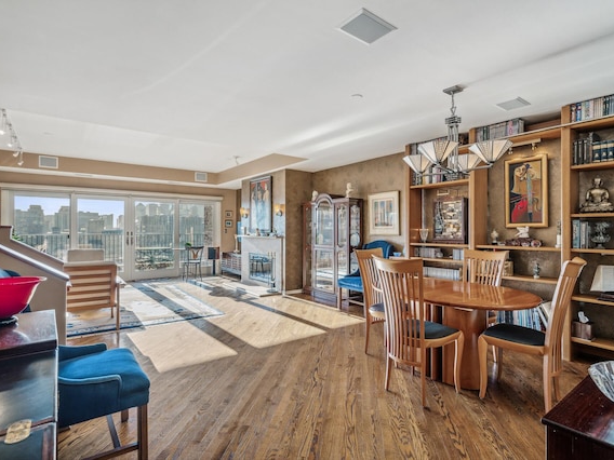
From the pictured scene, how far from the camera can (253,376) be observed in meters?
3.10

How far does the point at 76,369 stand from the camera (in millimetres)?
1928

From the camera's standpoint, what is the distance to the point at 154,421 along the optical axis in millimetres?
2365

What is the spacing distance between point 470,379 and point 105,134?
6.11 metres

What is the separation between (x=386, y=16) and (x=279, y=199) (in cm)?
514

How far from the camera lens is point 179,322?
15.9 ft

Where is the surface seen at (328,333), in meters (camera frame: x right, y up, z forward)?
(0.28, -1.35, 4.40)

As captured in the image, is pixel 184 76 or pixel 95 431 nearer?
pixel 95 431

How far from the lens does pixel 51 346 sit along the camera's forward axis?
130 cm

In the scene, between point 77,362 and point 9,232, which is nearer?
point 77,362

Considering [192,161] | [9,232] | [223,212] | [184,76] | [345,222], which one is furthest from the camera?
[223,212]

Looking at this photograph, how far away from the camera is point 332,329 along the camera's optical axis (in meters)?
4.54

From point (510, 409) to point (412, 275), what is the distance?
4.01ft

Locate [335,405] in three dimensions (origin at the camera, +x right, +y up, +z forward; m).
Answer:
(0.22, -1.36, 2.60)

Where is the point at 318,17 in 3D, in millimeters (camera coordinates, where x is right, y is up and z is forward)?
(73, 1376, 2180)

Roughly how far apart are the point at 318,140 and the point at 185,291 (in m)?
4.40

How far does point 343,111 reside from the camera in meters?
3.92

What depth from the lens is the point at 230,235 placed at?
1041 centimetres

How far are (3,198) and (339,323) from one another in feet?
25.6

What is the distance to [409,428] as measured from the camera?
2.30 metres

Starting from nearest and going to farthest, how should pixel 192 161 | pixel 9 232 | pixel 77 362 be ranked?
1. pixel 77 362
2. pixel 9 232
3. pixel 192 161

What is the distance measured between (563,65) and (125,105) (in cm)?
415
